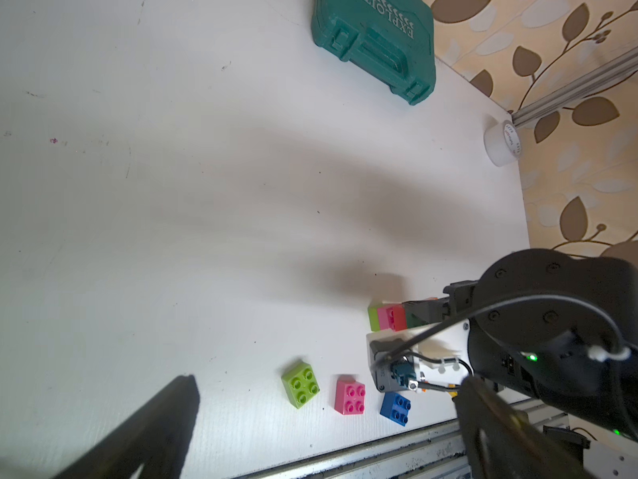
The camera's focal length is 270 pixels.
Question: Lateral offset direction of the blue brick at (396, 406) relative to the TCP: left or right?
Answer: right

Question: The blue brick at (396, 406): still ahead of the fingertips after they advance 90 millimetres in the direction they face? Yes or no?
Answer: Yes.

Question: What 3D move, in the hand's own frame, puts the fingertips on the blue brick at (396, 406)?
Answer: Right by 95 millimetres, down by 264 millimetres, forward by 163 millimetres.

